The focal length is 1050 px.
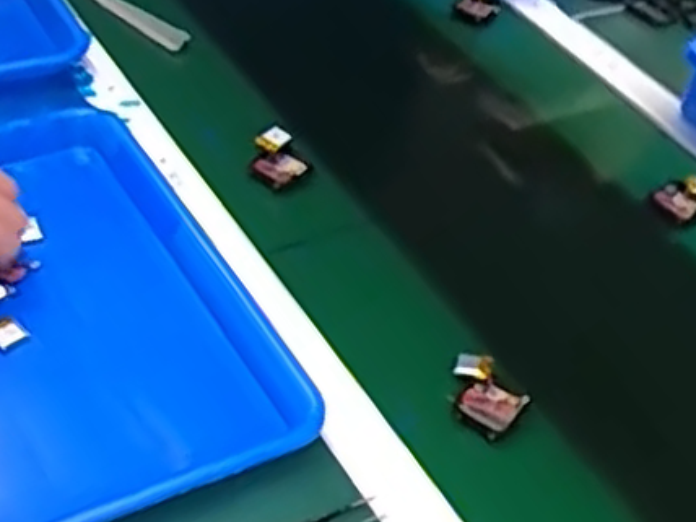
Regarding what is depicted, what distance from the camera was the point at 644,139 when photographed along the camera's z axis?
1280 mm

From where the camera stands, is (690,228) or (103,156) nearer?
(103,156)

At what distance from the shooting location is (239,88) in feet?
2.643

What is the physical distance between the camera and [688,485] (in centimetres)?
131.1

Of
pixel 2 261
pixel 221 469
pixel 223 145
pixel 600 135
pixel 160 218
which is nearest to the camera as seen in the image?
pixel 221 469

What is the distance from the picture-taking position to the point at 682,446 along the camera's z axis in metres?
1.328

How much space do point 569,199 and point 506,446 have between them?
2.720ft

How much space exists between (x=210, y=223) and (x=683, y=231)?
351 mm

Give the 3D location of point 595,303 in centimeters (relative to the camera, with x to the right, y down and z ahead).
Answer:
(32.1, 5.6, 139.5)

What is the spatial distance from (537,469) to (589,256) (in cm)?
82.6

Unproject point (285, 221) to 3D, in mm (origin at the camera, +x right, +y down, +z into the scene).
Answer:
(-44, -27, 728)

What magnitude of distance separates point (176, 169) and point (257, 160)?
0.059m

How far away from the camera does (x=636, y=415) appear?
4.462ft

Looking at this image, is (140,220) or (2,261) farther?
(140,220)

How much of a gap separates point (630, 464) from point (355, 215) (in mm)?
770

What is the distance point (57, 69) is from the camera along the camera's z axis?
78.2 centimetres

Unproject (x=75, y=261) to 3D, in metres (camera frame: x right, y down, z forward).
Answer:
(-0.179, 0.000, 0.674)

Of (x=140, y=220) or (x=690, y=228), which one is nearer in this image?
(x=140, y=220)

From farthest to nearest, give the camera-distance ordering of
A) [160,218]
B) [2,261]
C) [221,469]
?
[160,218] > [2,261] > [221,469]

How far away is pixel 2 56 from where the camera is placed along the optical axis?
2.529 feet

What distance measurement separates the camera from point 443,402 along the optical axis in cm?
63.4

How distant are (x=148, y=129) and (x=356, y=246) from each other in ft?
0.610

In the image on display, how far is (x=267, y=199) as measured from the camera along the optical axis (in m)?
0.744
